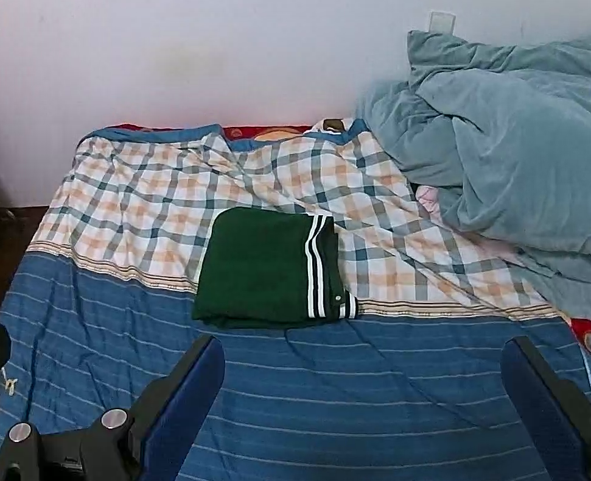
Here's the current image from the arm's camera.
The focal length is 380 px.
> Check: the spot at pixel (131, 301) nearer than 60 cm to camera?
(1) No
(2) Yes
(1)
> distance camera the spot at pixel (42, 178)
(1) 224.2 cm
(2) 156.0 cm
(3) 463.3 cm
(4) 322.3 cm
(2)
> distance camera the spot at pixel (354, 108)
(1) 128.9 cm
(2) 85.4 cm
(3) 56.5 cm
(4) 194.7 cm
(1)
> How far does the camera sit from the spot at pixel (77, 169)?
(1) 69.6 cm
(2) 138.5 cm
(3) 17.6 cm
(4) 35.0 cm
(2)
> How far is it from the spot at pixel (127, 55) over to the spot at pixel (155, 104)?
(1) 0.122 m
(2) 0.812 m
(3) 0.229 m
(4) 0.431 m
(3)
